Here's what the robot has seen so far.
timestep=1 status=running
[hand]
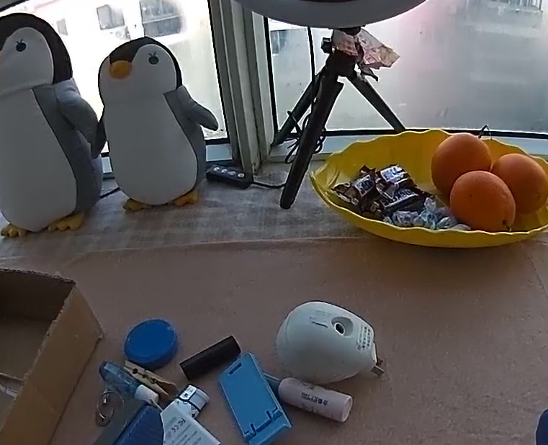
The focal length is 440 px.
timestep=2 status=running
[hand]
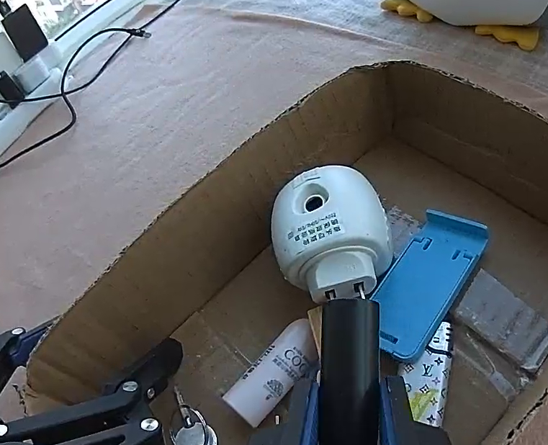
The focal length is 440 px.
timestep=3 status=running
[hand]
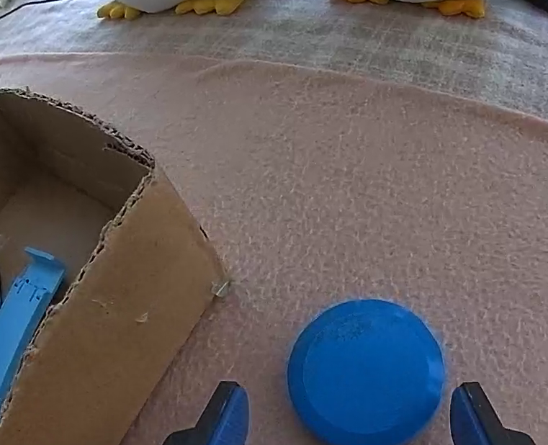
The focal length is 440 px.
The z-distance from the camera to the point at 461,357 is thirteen centimetres.
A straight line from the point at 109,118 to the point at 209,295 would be fifteen centimetres long.
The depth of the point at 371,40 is twenty-four centimetres.
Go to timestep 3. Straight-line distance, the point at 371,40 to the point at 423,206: thirteen centimetres.
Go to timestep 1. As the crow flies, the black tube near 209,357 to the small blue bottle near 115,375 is eight centimetres.
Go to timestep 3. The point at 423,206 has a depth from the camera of seventeen centimetres.
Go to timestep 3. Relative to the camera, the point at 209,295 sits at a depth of sixteen centimetres.
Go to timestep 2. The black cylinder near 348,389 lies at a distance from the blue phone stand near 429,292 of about ten centimetres.
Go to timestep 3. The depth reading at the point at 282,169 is twenty centimetres.
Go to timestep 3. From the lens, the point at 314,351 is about thirteen centimetres away.
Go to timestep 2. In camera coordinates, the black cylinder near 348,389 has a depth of eleven centimetres.
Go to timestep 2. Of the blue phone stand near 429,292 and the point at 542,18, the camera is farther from the point at 542,18.
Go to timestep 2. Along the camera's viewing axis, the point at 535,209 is twenty-one centimetres out.
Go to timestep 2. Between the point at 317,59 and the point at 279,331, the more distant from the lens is the point at 317,59.
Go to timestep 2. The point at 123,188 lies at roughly thirty-three centimetres from the camera.
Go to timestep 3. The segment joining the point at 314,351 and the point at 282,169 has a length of nine centimetres.
